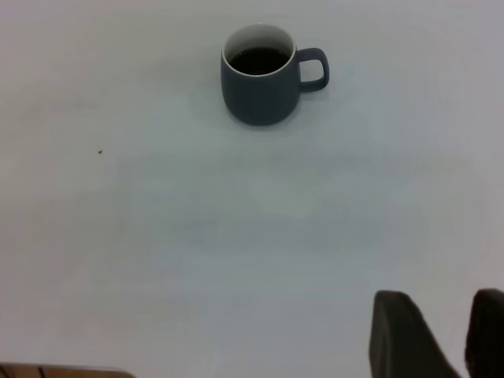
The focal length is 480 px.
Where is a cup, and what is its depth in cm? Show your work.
Pixel: (260, 90)
Opposite edges: (237, 31), (295, 105)
Size in pixels = √((295 - 237)² + (105 - 31)²) = 94 px
Real size ≈ 11.0 cm
Distance = focal length · real size / size in pixels = 480 · 11.0 / 94 = 56.2 cm
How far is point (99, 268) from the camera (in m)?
0.501
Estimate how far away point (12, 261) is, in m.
0.511
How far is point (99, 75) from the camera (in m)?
0.629
